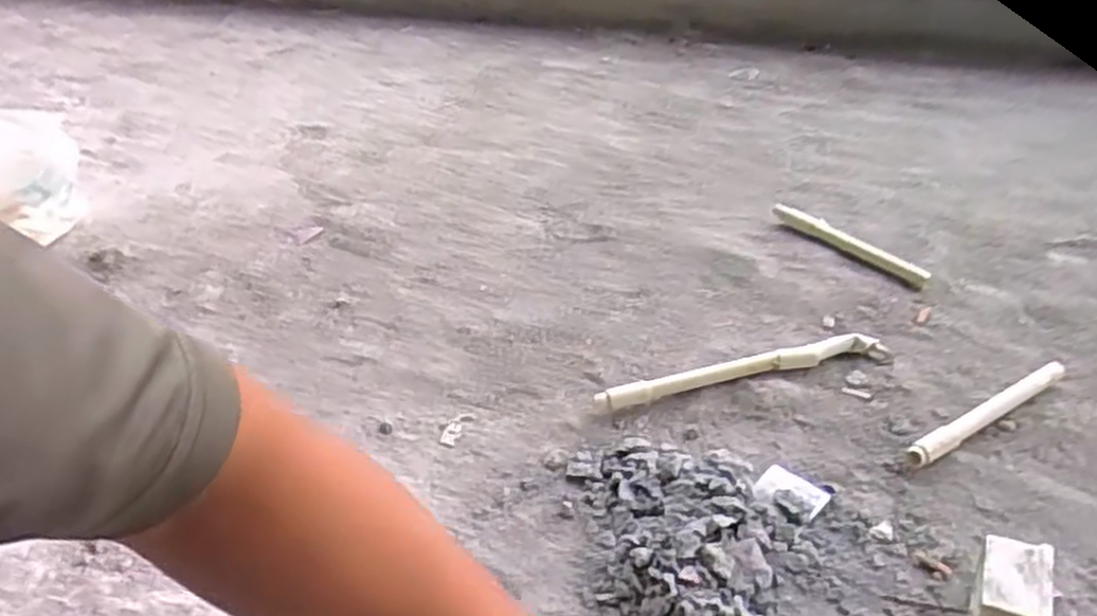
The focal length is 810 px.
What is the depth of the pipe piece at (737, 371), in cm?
92.2
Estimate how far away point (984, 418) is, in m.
0.838
